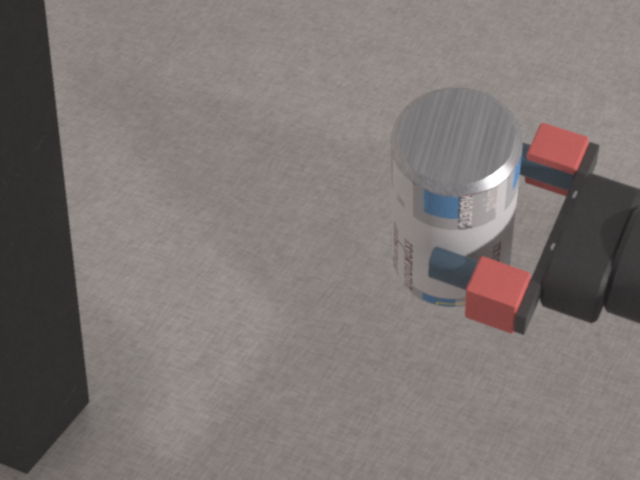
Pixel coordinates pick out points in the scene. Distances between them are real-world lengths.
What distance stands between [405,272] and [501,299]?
0.284ft

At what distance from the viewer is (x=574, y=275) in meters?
0.839

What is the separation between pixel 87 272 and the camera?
2.206 m

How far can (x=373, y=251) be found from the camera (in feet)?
7.363

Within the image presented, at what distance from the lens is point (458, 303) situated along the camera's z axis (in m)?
0.916

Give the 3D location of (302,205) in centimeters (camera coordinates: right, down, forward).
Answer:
(-2.4, -4.8, 232.2)

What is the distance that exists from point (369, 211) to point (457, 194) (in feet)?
4.889

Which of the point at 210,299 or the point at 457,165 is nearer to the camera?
the point at 457,165

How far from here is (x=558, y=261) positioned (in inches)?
33.13

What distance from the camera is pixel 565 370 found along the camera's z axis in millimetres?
2066

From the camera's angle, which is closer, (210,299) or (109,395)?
(109,395)

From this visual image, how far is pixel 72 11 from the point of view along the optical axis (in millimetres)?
2718

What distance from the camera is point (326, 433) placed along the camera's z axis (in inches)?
77.92

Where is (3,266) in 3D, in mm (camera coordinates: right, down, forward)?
(-329, 28, 1738)

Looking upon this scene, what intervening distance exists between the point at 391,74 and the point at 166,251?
1.760ft

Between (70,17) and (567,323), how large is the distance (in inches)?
40.54

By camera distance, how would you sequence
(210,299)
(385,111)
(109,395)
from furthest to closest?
(385,111) > (210,299) > (109,395)
